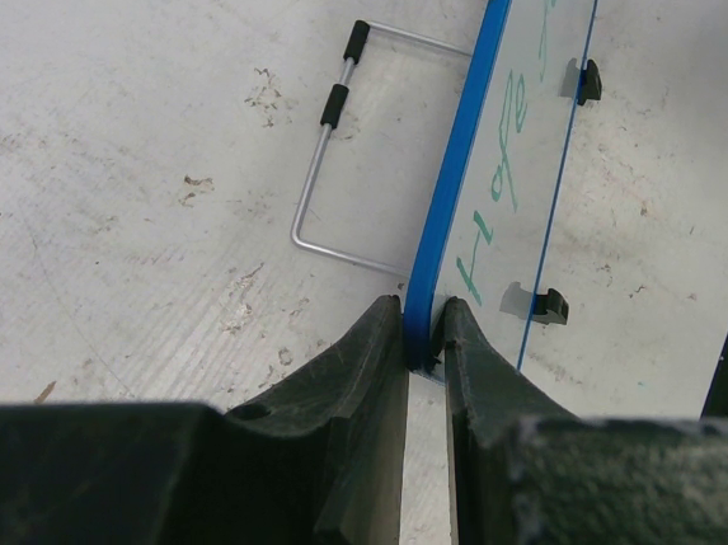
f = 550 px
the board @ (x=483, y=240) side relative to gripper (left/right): right
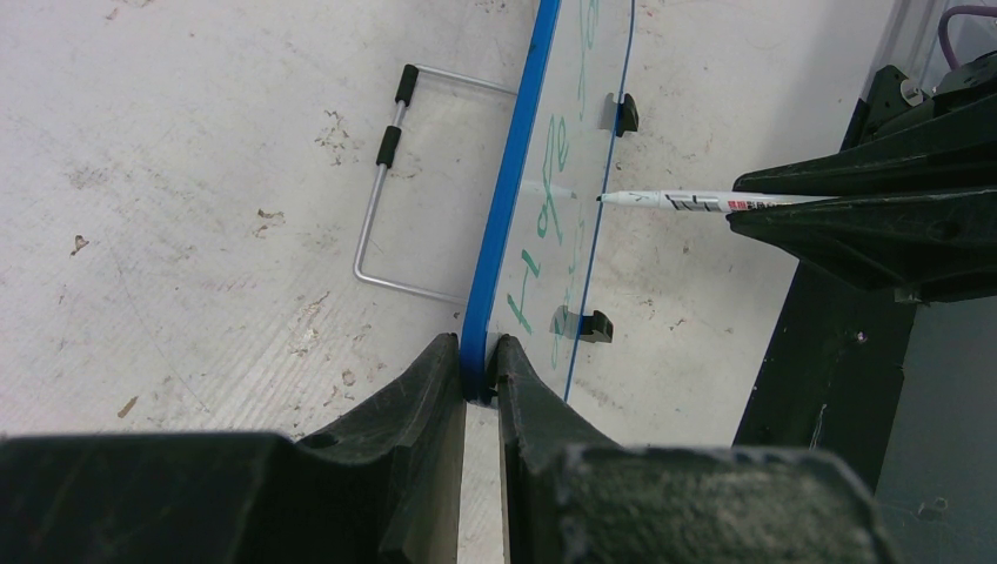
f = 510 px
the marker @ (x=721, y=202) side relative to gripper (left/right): right
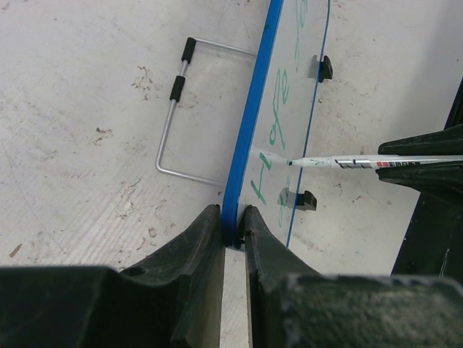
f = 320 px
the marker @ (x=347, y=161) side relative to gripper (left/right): right
